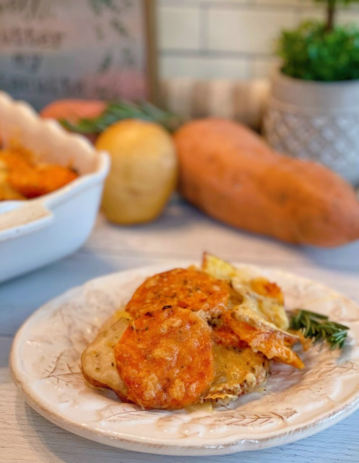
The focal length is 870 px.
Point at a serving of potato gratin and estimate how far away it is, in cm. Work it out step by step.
Location: (192, 339)
Edge pixels: (82, 368), (285, 313)
Apparent size = sqrt((285 - 82)^2 + (368 - 313)^2) = 210 px
True size: about 12.7 cm
Distance = focal length * true size / apparent size = 870 * 12.7 / 210 = 52.6 cm
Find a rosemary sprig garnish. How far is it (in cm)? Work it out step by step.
Location: (124, 114)
Edge pixels: (60, 123), (177, 116)
Apparent size = sqrt((177 - 60)^2 + (123 - 116)^2) = 117 px
True size: about 11.0 cm
Distance = focal length * true size / apparent size = 870 * 11.0 / 117 = 81.8 cm
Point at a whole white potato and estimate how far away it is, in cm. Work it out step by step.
Location: (137, 171)
Edge pixels: (134, 223), (141, 120)
Apparent size = sqrt((141 - 134)^2 + (223 - 120)^2) = 103 px
True size: about 8.8 cm
Distance = focal length * true size / apparent size = 870 * 8.8 / 103 = 74.3 cm
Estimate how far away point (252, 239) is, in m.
0.73
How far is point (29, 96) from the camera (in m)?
0.91
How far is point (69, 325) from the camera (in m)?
0.57
